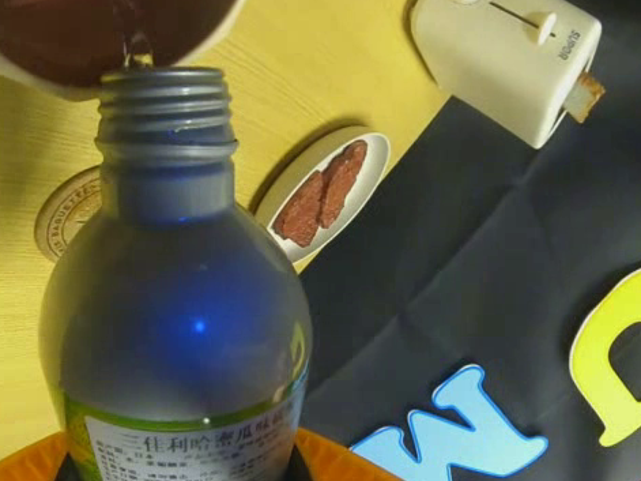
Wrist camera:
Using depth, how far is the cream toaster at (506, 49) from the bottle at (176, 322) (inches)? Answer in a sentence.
The distance from the cream toaster at (506, 49) to the bottle at (176, 322) is 15.7 inches.
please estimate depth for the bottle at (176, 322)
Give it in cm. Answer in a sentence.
The range from the camera to the bottle at (176, 322) is 7.4 centimeters.
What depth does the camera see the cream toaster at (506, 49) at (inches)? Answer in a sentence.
The estimated depth of the cream toaster at (506, 49) from the camera is 13.6 inches.
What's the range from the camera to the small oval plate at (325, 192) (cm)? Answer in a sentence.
From where the picture was taken, the small oval plate at (325, 192) is about 52.5 centimeters away.
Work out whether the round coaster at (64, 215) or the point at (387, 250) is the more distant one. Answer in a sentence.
Comparing the round coaster at (64, 215) with the point at (387, 250), the object at greater depth is the point at (387, 250).
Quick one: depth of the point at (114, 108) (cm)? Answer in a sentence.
In camera coordinates, the point at (114, 108) has a depth of 7.4 centimeters.
